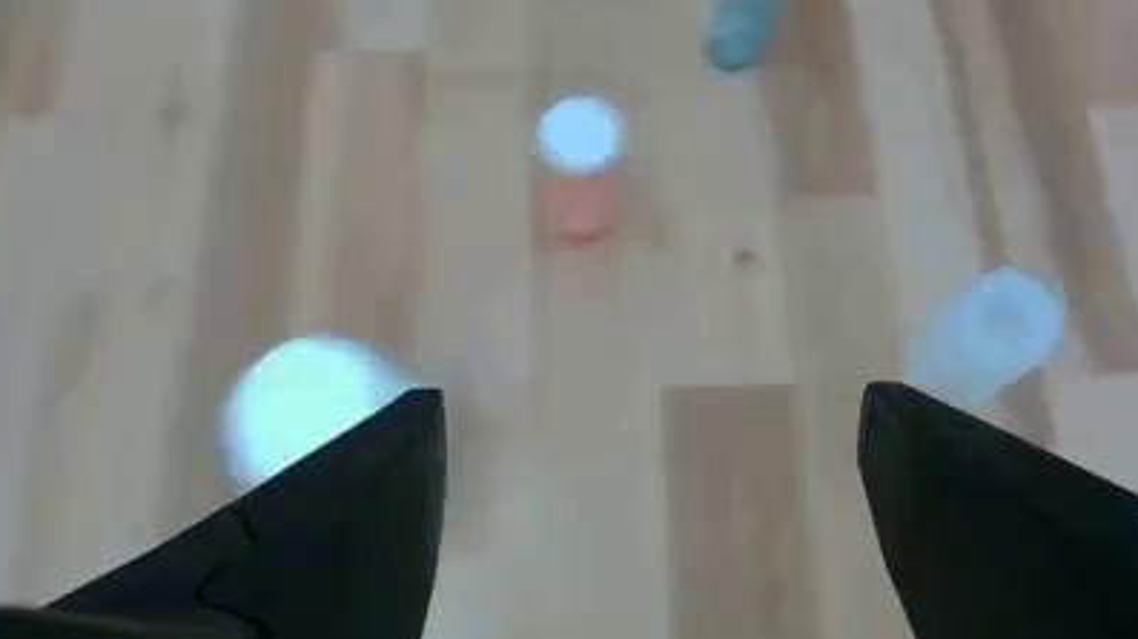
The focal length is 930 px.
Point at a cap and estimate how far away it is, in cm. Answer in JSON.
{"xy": [580, 127], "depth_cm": 29.7}
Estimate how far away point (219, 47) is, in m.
0.385
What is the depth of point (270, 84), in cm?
37.7
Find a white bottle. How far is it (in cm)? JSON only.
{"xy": [996, 333], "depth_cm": 27.3}
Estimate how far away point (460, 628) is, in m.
0.295
